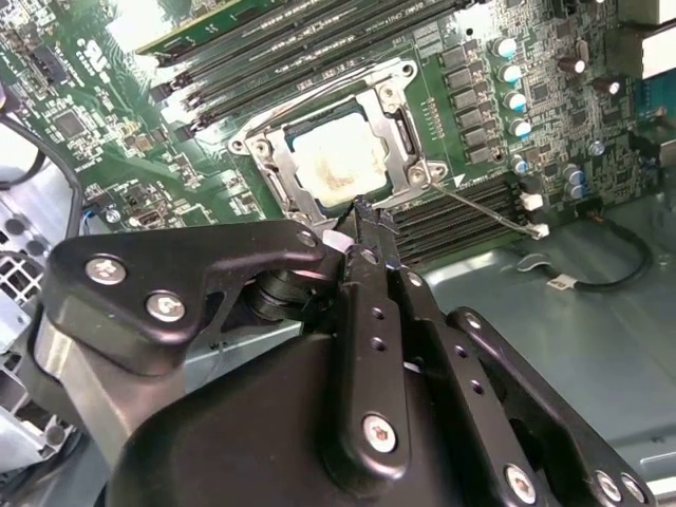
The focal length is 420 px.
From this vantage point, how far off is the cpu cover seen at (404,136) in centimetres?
21.4 centimeters
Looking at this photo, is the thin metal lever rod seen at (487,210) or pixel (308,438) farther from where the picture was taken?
the thin metal lever rod seen at (487,210)
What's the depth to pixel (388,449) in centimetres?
6.0 centimeters
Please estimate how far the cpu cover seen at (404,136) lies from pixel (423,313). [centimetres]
13.0 centimeters
